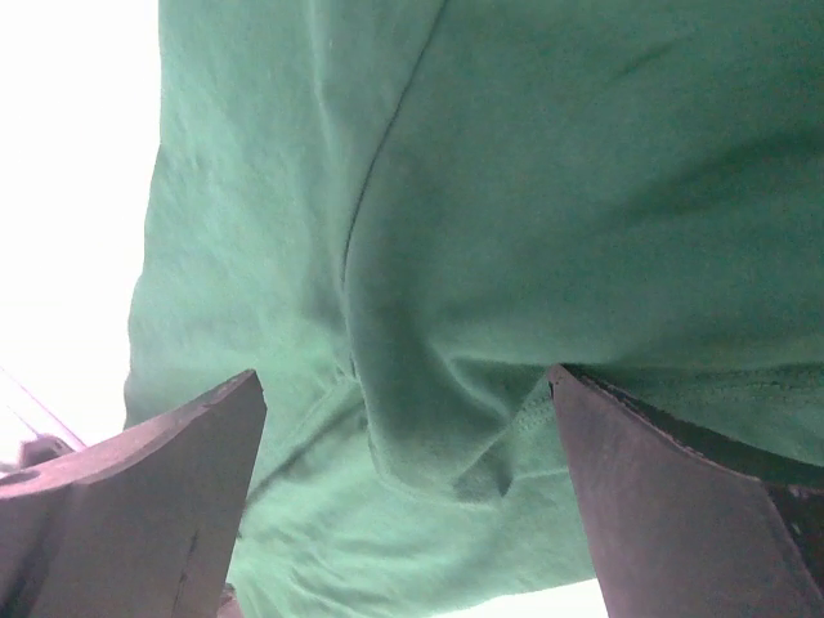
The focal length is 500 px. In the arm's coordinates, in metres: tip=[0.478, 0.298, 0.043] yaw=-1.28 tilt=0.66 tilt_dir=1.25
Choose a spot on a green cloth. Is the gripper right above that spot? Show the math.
Green cloth: pixel (438, 388)
Spot straight below the gripper: (425, 355)
Gap right in the image ≈ 0.005 m
Gap up in the image ≈ -0.011 m
Image right, in the arm's axes = (cos(yaw), sin(yaw)) = (cos(-1.28), sin(-1.28)) = (0.287, -0.958)
Image up, in the arm's axes = (-sin(yaw), cos(yaw)) = (0.958, 0.287)
Move = gap right · image right + gap up · image up = 0.005 · (0.287, -0.958) + (-0.011) · (0.958, 0.287) = (-0.009, -0.008) m
Target = tip + move = (0.478, 0.298) + (-0.009, -0.008) = (0.469, 0.290) m
Distance to move = √((-0.009)² + (-0.008)²) = 0.012 m
Lined up (within 0.02 m)? 0.012 < 0.02, so yes
